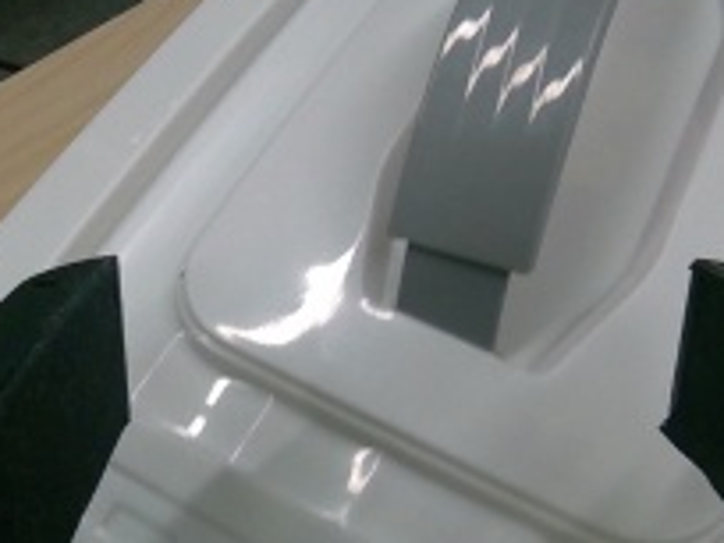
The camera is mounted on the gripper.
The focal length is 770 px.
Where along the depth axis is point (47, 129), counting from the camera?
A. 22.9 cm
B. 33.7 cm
B.

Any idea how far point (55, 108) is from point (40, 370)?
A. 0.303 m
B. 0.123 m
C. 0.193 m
A.

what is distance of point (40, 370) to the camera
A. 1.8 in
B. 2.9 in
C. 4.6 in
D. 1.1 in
B.

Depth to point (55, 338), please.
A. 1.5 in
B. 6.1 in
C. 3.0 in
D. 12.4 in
C.

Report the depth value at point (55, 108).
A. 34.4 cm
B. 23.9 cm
A.

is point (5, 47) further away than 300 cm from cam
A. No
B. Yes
A.

